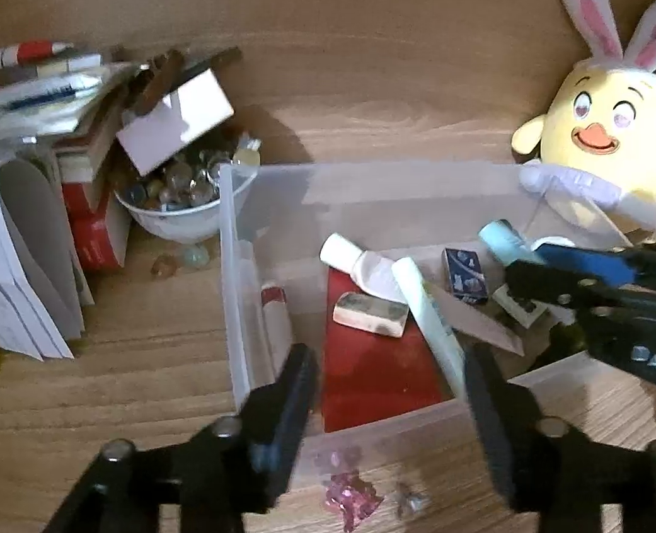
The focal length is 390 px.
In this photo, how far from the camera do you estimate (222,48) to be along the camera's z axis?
0.832 feet

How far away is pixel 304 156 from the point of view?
1.116ft

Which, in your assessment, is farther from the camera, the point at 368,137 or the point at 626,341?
the point at 368,137

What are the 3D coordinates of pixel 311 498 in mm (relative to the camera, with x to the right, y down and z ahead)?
(-12, 113, 166)

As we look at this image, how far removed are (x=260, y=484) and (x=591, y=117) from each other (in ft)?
1.20

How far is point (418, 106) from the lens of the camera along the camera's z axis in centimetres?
33.3

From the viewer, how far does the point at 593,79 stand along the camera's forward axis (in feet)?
0.86

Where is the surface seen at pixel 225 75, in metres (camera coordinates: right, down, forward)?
(-0.085, -0.146, 0.270)

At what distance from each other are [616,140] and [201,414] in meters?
0.37

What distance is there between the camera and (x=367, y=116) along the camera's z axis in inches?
12.94

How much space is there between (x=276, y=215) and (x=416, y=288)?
0.322 ft

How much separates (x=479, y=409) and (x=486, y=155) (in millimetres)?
365

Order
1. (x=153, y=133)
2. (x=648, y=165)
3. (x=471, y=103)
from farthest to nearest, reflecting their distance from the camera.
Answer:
(x=471, y=103), (x=648, y=165), (x=153, y=133)

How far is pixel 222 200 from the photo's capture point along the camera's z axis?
19.1 cm

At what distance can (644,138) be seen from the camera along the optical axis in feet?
0.78

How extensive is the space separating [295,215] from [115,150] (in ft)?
0.44

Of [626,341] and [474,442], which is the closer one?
[626,341]

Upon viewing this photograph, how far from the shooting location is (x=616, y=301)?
0.12 m

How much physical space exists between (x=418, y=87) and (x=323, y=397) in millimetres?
277

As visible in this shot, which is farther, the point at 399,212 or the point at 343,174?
the point at 399,212

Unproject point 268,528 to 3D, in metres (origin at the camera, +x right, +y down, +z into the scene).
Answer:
(-0.033, 0.124, 0.153)

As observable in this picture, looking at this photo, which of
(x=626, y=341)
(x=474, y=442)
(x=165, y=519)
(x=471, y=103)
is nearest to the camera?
(x=626, y=341)

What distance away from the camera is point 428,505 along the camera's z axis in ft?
0.54
